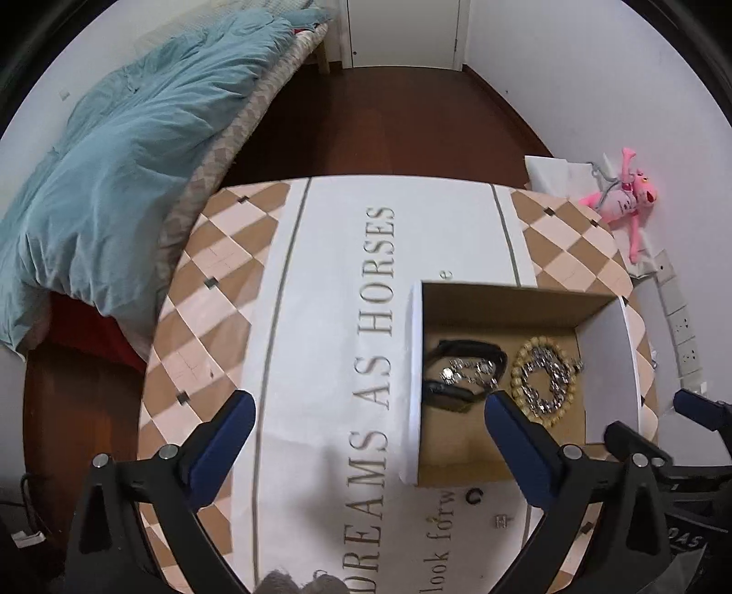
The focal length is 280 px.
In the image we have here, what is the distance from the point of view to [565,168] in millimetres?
654

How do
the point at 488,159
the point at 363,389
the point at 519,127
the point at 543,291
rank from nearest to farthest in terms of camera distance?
the point at 543,291 → the point at 363,389 → the point at 488,159 → the point at 519,127

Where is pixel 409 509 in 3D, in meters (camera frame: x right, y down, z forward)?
(0.031, 0.150, 0.171)

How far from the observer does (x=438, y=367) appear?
8.44 inches

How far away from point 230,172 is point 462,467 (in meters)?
1.297

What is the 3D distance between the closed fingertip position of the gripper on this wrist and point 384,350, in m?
0.095

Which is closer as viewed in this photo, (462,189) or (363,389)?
(363,389)

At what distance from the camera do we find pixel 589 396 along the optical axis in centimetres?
18.7

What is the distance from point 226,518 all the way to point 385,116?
5.007 ft

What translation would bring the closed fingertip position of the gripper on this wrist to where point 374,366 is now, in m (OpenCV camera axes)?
(0.006, 0.010, 0.089)

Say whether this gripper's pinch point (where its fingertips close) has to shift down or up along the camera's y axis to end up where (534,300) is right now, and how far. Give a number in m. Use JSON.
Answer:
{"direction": "up", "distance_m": 0.042}

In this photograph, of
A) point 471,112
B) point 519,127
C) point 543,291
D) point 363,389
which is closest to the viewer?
point 543,291

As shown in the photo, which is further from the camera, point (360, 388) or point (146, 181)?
point (146, 181)

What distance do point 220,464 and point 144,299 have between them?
0.282 meters

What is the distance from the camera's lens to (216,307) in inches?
9.67

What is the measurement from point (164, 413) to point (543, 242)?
43.4 cm

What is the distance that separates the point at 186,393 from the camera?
21.1cm

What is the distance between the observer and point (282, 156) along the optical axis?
3.395 feet

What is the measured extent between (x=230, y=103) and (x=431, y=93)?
146.2cm

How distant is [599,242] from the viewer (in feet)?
0.869

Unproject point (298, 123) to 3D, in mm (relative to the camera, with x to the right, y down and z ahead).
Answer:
(-349, -949, 1161)

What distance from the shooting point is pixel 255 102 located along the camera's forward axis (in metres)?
0.490

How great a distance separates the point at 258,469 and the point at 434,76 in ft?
7.486

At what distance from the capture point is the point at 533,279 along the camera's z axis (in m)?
0.247

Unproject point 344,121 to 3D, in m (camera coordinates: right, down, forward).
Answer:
(-0.115, -0.924, 1.143)

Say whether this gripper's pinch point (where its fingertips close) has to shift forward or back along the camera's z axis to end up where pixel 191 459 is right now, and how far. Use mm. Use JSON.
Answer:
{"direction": "back", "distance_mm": 70}

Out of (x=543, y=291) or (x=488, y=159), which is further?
(x=488, y=159)
